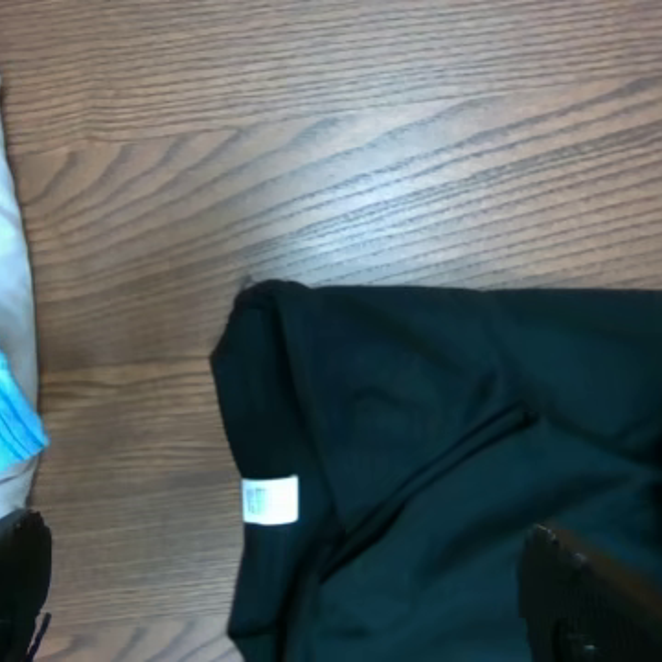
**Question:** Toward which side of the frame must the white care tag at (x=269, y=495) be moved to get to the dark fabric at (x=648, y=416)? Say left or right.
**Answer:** right

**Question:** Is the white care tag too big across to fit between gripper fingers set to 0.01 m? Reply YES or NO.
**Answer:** YES

